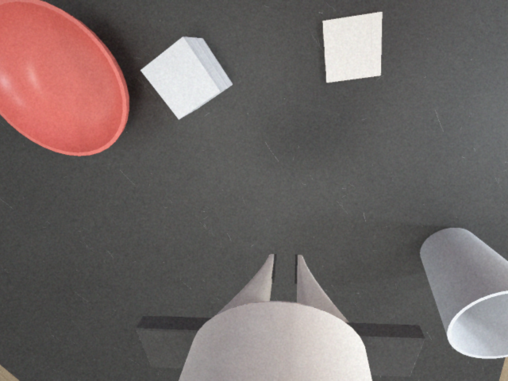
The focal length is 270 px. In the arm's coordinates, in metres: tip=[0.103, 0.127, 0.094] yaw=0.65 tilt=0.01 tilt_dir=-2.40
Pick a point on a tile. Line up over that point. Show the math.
Tile: at (352, 47)
Spot straight below the gripper: (294, 162)
Gap right in the image ≈ 0.046 m
Gap up in the image ≈ 0.102 m
Image right, in the arm's axes = (cos(yaw), sin(yaw)) = (cos(0.65), sin(0.65)) = (0.796, 0.605)
Image up, in the arm's axes = (-sin(yaw), cos(yaw)) = (-0.605, 0.796)
Move = gap right × image right + gap up × image up = 0.046 × (0.796, 0.605) + 0.102 × (-0.605, 0.796) = (-0.025, 0.109) m
Goal = tip + move = (0.103, 0.127) + (-0.025, 0.109) = (0.078, 0.236) m
Distance to move = √((-0.025)² + 0.109²) = 0.112 m
Already lined up (within 0.02 m)? 0.112 ≥ 0.02, so no
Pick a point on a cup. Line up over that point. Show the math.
Cup: at (477, 279)
Spot straight below the gripper: (294, 162)
Gap right in the image ≈ 0.158 m
Gap up in the image ≈ -0.068 m
Image right, in the arm's axes = (cos(yaw), sin(yaw)) = (cos(0.65), sin(0.65)) = (0.796, 0.605)
Image up, in the arm's axes = (-sin(yaw), cos(yaw)) = (-0.605, 0.796)
Move = gap right × image right + gap up × image up = 0.158 × (0.796, 0.605) + (-0.068) × (-0.605, 0.796) = (0.167, 0.041) m
Goal = tip + move = (0.103, 0.127) + (0.167, 0.041) = (0.270, 0.168) m
Distance to move = √(0.167² + 0.041²) = 0.172 m
Already lined up (within 0.02 m)? 0.172 ≥ 0.02, so no
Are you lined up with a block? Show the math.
Block: at (186, 75)
Spot straight below the gripper: (294, 162)
Gap right in the image ≈ -0.078 m
Gap up in the image ≈ 0.082 m
Image right, in the arm's axes = (cos(yaw), sin(yaw)) = (cos(0.65), sin(0.65)) = (0.796, 0.605)
Image up, in the arm's axes = (-sin(yaw), cos(yaw)) = (-0.605, 0.796)
Move = gap right × image right + gap up × image up = -0.078 × (0.796, 0.605) + 0.082 × (-0.605, 0.796) = (-0.112, 0.018) m
Goal = tip + move = (0.103, 0.127) + (-0.112, 0.018) = (-0.009, 0.145) m
Distance to move = √((-0.112)² + 0.018²) = 0.113 m
Lined up (within 0.02 m)? 0.113 ≥ 0.02, so no
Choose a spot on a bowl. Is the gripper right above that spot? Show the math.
Bowl: at (49, 76)
Spot straight below the gripper: (294, 162)
Gap right in the image ≈ -0.215 m
Gap up in the image ≈ 0.077 m
Image right, in the arm's axes = (cos(yaw), sin(yaw)) = (cos(0.65), sin(0.65)) = (0.796, 0.605)
Image up, in the arm's axes = (-sin(yaw), cos(yaw)) = (-0.605, 0.796)
Move = gap right × image right + gap up × image up = -0.215 × (0.796, 0.605) + 0.077 × (-0.605, 0.796) = (-0.218, -0.069) m
Goal = tip + move = (0.103, 0.127) + (-0.218, -0.069) = (-0.115, 0.058) m
Distance to move = √((-0.218)² + (-0.069)²) = 0.229 m
Lined up (within 0.02 m)? 0.229 ≥ 0.02, so no
